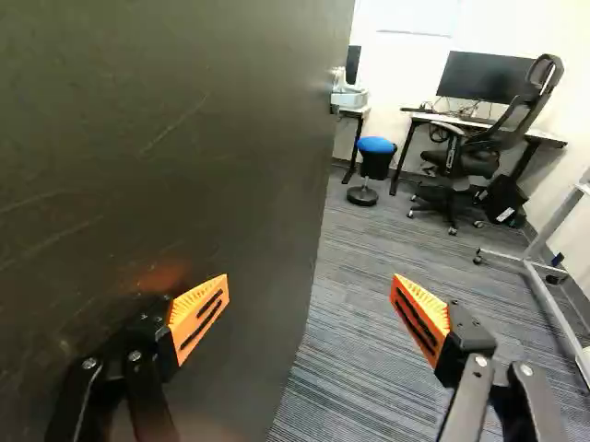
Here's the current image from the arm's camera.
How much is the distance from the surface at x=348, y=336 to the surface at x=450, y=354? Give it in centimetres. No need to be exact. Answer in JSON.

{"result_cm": 106}

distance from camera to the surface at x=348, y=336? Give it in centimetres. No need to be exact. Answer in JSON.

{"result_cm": 106}

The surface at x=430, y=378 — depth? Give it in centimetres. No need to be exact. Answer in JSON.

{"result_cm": 93}

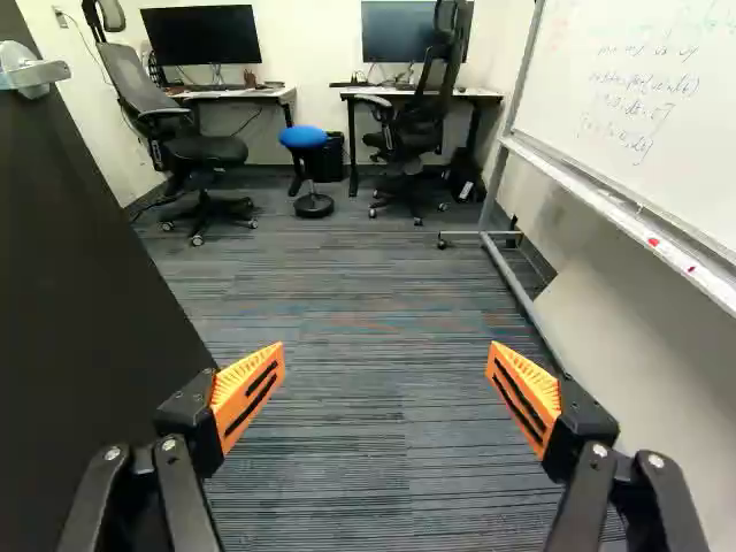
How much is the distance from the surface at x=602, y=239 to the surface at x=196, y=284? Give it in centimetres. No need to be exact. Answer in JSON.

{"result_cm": 195}

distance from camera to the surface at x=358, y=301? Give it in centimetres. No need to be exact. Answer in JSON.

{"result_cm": 144}

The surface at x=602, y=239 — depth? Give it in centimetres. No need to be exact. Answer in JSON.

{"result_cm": 105}

